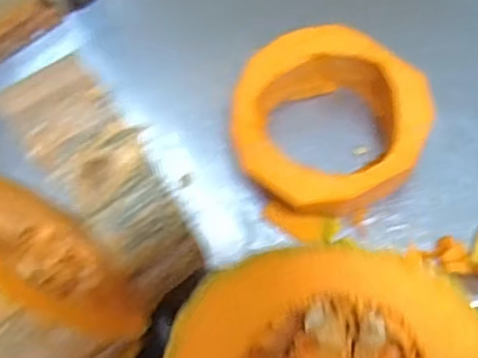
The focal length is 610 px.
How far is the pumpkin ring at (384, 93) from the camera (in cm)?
50.3
